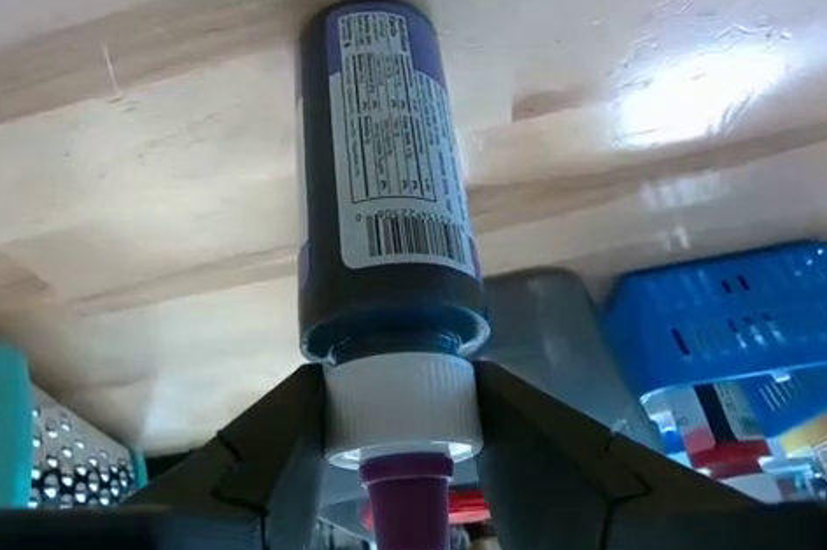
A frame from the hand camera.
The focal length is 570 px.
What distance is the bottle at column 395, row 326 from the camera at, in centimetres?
Approximately 10 cm
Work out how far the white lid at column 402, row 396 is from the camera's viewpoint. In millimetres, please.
Approximately 90 mm
